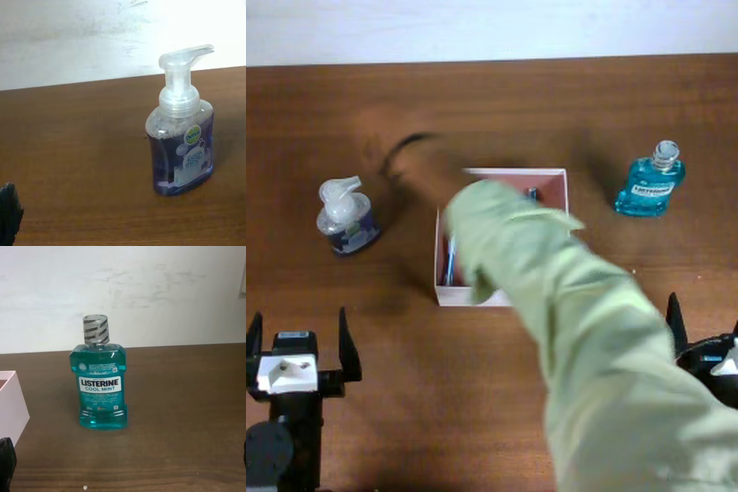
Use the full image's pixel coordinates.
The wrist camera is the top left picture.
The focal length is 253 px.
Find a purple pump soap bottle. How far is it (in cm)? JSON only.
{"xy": [181, 134], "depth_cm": 25.7}
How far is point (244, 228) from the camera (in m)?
0.256
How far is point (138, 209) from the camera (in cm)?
29.4
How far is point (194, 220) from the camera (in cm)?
27.1
